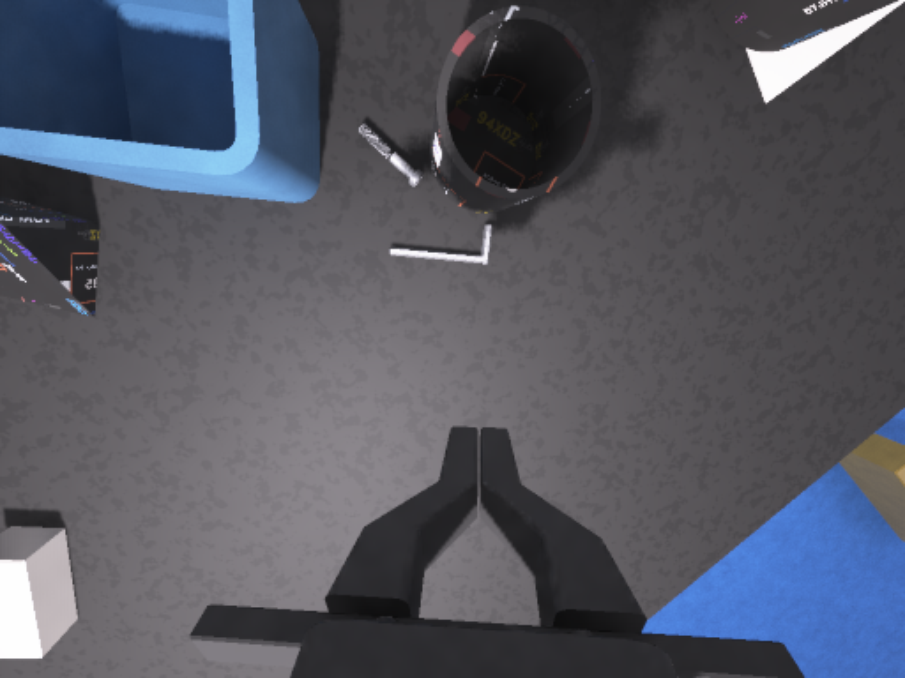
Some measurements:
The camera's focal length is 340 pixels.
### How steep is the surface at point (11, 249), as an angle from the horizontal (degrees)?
About 42°

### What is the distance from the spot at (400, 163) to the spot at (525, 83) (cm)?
About 7.3 centimetres

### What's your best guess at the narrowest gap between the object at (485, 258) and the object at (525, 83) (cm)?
About 0.7 centimetres

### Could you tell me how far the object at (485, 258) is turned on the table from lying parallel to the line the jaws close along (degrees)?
About 5°

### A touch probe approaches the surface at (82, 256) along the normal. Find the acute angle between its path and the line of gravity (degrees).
About 90°

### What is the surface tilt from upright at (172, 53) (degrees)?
About 90°

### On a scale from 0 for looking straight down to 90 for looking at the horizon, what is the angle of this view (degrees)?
About 16°

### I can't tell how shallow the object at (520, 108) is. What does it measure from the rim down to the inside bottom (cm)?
About 6.5 centimetres

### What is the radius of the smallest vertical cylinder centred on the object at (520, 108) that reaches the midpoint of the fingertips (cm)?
About 11.9 centimetres

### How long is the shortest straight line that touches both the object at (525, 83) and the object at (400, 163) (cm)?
About 0.6 centimetres

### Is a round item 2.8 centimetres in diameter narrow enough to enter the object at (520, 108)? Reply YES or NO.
YES

